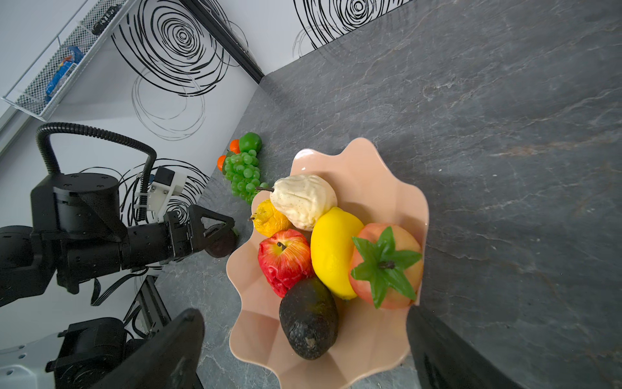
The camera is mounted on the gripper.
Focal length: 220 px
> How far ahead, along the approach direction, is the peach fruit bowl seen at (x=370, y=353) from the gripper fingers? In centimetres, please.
3.5
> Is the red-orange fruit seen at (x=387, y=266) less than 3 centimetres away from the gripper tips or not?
No.
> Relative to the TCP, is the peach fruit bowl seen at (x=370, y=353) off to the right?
Yes.
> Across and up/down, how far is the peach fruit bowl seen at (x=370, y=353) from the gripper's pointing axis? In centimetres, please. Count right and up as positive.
[5.3, -9.2]
